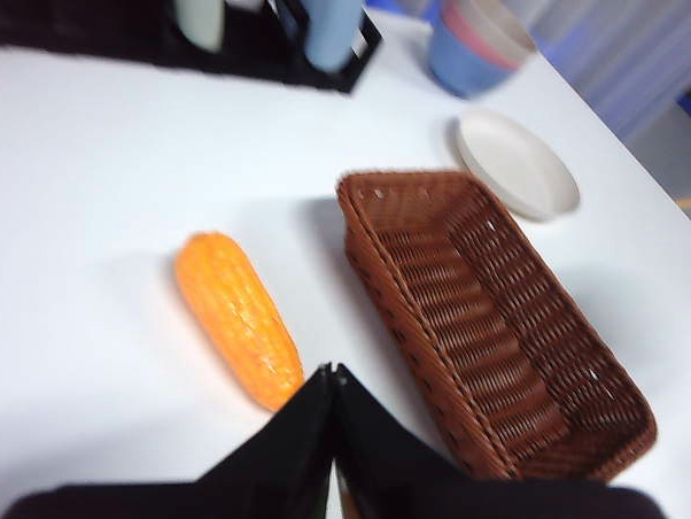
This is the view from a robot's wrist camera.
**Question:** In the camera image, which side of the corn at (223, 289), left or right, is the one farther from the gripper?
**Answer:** left

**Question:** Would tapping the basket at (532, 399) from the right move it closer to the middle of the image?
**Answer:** yes

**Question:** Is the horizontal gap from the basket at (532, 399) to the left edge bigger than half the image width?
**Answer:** yes

